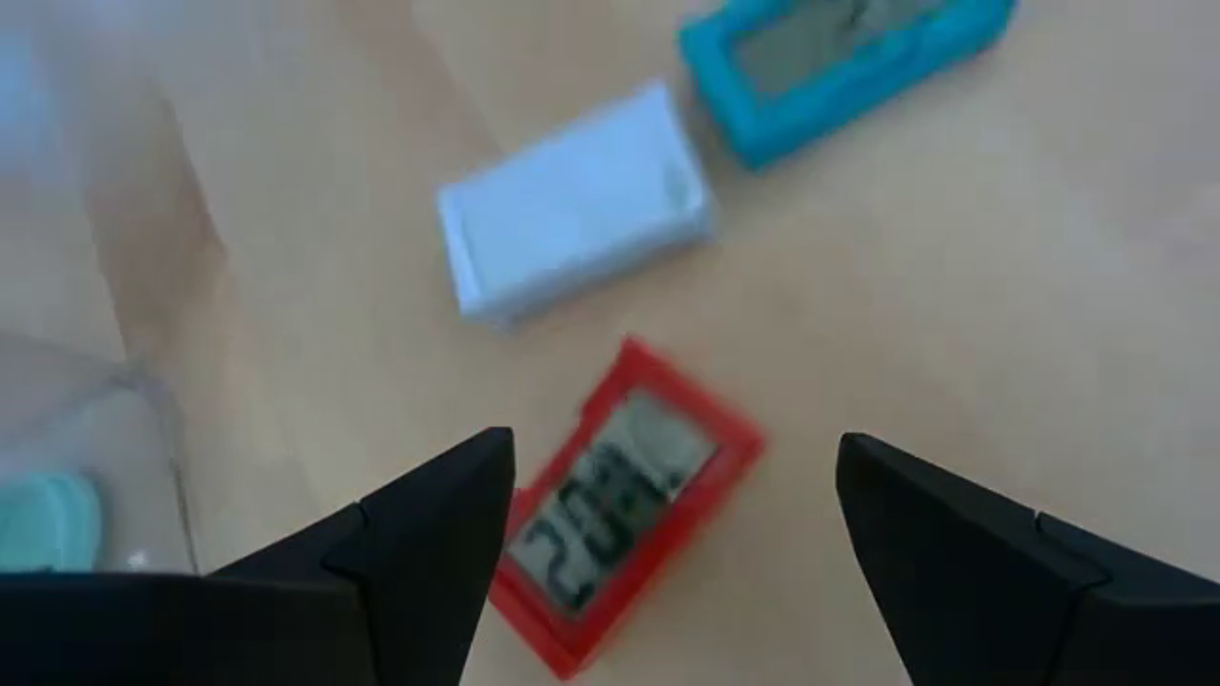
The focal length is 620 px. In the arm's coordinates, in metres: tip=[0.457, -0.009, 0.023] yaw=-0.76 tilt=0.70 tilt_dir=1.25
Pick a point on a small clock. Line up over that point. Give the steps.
Small clock: pixel (620, 500)
Going straight down, the gripper lands at: (692, 464)
Gap right in the image: about -0.016 m
Gap up in the image: about -0.007 m
Image right, in the arm's axes = (cos(yaw), sin(yaw)) = (cos(-0.76), sin(-0.76)) = (0.725, -0.689)
Image up, in the arm's axes = (-sin(yaw), cos(yaw)) = (0.689, 0.725)
Move = gap right * image right + gap up * image up = -0.016 * (0.725, -0.689) + (-0.007) * (0.689, 0.725) = (-0.016, 0.006) m
Target = tip + move = (0.457, -0.009) + (-0.016, 0.006) = (0.441, -0.003) m
Length of the move = sqrt((-0.016)^2 + 0.006^2) = 0.017 m
Already lined up (within 0.02 m)? 0.017 < 0.02, so yes
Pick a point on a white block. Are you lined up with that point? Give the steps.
White block: pixel (574, 199)
Going straight down, the gripper lands at: (692, 464)
Gap right in the image: about -0.024 m
Gap up in the image: about 0.060 m
Image right, in the arm's axes = (cos(yaw), sin(yaw)) = (cos(-0.76), sin(-0.76)) = (0.725, -0.689)
Image up, in the arm's axes = (-sin(yaw), cos(yaw)) = (0.689, 0.725)
Move = gap right * image right + gap up * image up = -0.024 * (0.725, -0.689) + 0.060 * (0.689, 0.725) = (0.024, 0.060) m
Target = tip + move = (0.457, -0.009) + (0.024, 0.060) = (0.481, 0.051) m
Length of the move = sqrt(0.024^2 + 0.060^2) = 0.065 m
Lined up (within 0.02 m)? 0.065 >= 0.02, so no
